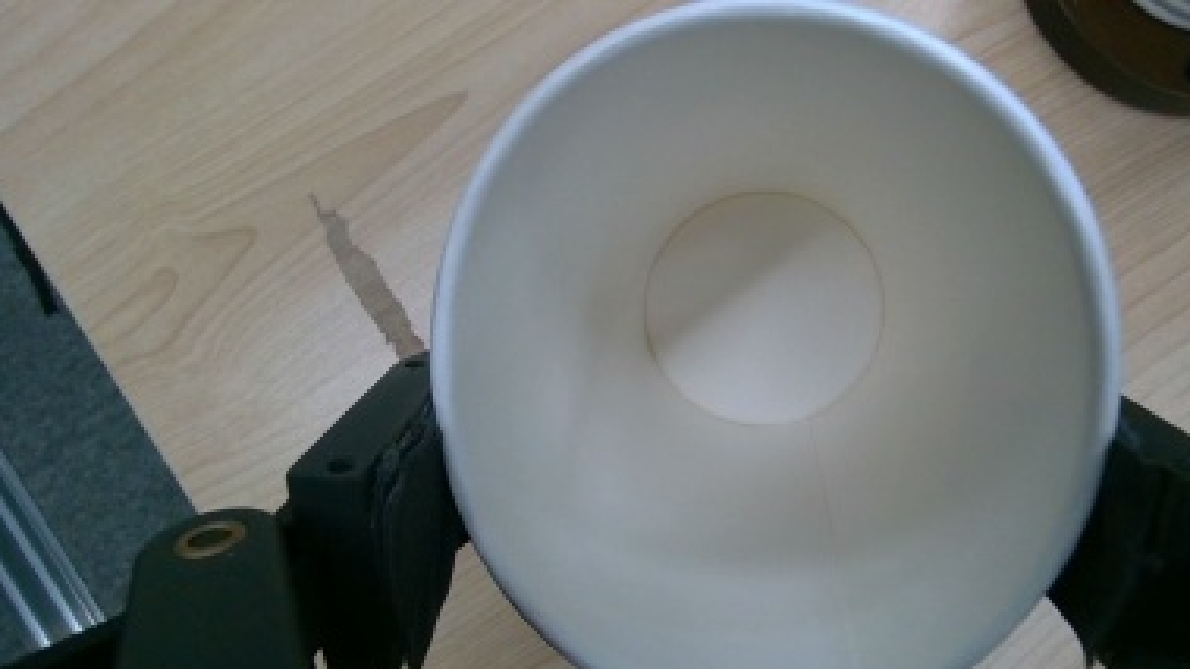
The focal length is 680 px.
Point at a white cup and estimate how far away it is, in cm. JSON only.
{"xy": [780, 312], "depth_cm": 13.6}
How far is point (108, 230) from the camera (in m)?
0.192
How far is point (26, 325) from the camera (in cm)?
82.8
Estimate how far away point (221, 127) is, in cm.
19.4
